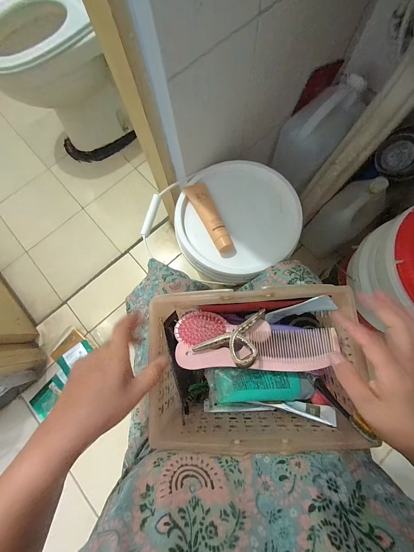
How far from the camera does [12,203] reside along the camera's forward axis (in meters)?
1.014

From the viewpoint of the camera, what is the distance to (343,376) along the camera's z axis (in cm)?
23.8

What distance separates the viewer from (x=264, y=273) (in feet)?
1.524

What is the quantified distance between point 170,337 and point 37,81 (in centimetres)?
112.6

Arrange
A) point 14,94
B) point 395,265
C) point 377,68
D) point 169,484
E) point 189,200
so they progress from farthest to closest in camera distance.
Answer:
point 14,94 → point 377,68 → point 189,200 → point 395,265 → point 169,484

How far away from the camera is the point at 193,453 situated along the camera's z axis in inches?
9.43

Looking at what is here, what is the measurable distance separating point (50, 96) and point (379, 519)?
1.378m

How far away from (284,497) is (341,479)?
2.26 inches

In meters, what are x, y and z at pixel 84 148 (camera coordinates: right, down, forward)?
(-0.580, -0.607, 1.053)

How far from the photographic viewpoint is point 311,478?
0.691 feet

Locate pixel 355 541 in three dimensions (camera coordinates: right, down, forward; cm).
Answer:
(11.8, 21.2, 17.7)

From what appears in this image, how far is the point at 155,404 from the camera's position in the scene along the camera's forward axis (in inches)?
10.81

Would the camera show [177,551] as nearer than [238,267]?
Yes

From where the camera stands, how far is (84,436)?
0.697ft

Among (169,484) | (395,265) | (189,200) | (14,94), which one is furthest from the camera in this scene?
(14,94)

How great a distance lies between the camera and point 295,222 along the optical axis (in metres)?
0.500

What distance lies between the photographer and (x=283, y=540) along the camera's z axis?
0.591 ft

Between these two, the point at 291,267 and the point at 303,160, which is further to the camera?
the point at 303,160

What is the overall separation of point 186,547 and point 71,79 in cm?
129.9

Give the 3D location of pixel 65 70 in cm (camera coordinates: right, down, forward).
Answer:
(-53.8, -78.0, 84.2)

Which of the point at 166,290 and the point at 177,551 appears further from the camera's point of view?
the point at 166,290

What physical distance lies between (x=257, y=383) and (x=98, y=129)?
1.227m

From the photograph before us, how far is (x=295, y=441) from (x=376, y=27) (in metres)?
0.965
